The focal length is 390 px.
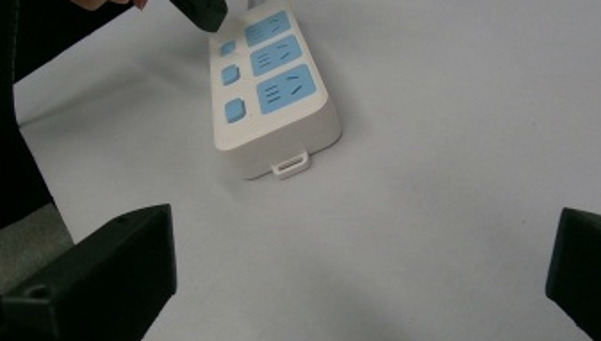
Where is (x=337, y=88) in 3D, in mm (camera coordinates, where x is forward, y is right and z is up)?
(263, 26, 55)

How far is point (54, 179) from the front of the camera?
326mm

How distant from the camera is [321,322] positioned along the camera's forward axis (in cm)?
16.4

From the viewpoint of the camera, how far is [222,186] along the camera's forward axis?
0.798 feet

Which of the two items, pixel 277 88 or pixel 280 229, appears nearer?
pixel 280 229

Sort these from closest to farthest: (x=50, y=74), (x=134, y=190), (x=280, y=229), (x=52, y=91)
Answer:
(x=280, y=229), (x=134, y=190), (x=52, y=91), (x=50, y=74)

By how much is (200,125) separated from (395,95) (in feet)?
0.477

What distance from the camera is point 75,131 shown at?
369mm

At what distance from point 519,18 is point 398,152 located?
0.408ft

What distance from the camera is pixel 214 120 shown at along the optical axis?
0.783 feet

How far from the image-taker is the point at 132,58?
43.0 cm

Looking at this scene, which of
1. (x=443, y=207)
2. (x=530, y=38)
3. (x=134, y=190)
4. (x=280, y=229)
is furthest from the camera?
(x=134, y=190)

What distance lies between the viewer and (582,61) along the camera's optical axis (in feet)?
0.654

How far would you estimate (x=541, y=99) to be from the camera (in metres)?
0.194

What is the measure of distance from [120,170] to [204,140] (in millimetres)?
72

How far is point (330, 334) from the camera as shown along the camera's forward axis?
0.159 metres

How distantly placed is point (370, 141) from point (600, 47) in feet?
0.433

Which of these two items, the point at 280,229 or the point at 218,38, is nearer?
the point at 280,229

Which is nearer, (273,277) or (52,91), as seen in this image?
(273,277)

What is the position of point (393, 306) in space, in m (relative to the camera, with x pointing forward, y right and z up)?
(0.156, 0.039, -0.056)

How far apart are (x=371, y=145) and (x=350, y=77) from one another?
0.223 feet

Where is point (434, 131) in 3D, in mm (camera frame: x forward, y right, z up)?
(208, 73, 21)

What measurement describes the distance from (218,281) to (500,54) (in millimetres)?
205
